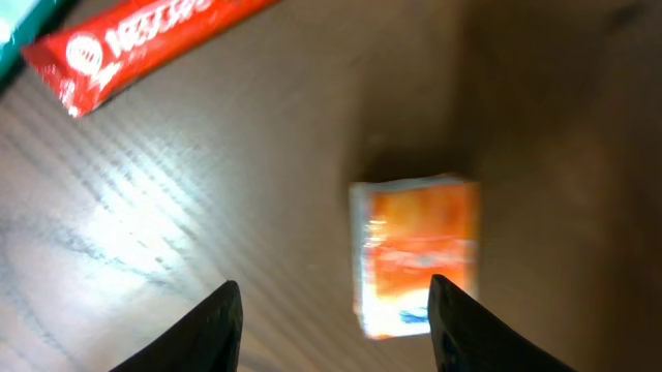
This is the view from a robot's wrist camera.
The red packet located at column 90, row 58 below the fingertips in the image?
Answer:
No.
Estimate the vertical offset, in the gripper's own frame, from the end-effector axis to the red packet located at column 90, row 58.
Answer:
Up: 61 millimeters.
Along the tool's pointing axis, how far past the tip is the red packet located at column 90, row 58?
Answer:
80 millimeters.
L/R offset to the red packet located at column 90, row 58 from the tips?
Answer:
Left: 102 millimeters.
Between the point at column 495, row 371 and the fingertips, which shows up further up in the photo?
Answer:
The fingertips.
